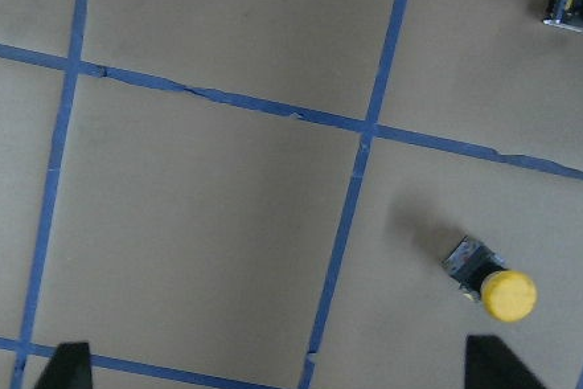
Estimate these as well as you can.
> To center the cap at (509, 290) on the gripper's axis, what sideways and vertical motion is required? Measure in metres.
0.184 right / 0.081 down
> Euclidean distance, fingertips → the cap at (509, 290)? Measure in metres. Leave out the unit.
0.335
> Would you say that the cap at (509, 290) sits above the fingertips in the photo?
yes
